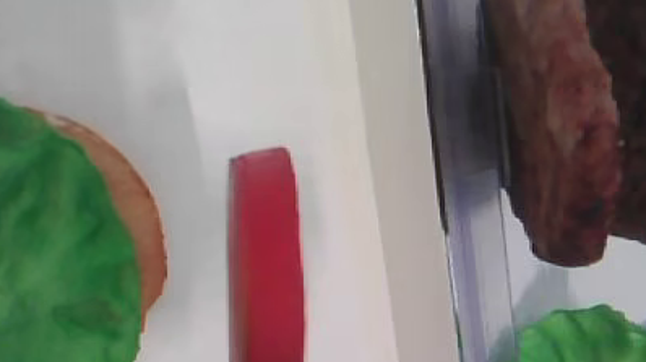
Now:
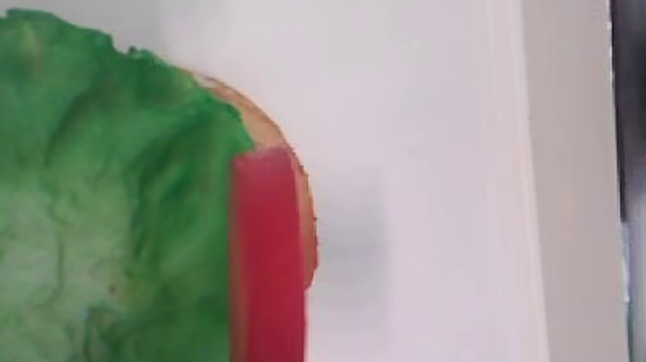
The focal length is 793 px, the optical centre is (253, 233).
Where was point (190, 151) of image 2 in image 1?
[39, 181]
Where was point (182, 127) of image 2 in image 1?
[31, 161]
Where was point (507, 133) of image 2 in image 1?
[346, 157]
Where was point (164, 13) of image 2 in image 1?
[21, 59]
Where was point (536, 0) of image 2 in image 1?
[365, 41]
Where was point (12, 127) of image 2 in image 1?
out of view
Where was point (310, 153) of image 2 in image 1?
[163, 178]
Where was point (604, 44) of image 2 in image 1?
[419, 81]
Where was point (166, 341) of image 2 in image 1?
[25, 346]
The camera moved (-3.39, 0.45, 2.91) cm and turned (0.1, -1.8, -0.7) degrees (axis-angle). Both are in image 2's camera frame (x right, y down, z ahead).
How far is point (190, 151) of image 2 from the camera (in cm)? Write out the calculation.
Match in image 1: (39, 181)
Lens distortion: small
Corrected for the turn = (39, 181) rotated by (-0.1, 1.8, 0.7) degrees = (66, 180)
Parallax in x = 66 - 190 = -124 px
Pixels from centre = 66 - 253 = -187 px
Depth = (focal length * move right - pixels from centre * move ahead) / parallax = (793 * (-3.39) - (-187) * 2.91) / (-124) = (-2688.27 - (-544.17)) / (-124) = -2144.1 / (-124) = 17.3 cm
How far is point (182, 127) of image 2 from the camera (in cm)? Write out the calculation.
Match in image 1: (31, 161)
Lens distortion: small
Corrected for the turn = (31, 161) rotated by (-0.1, 1.8, 0.7) degrees = (59, 160)
Parallax in x = 59 - 182 = -123 px
Pixels from centre = 59 - 253 = -194 px
Depth = (focal length * move right - pixels from centre * move ahead) / parallax = (793 * (-3.39) - (-194) * 2.91) / (-123) = (-2688.27 - (-564.54)) / (-123) = -2123.73 / (-123) = 17.3 cm
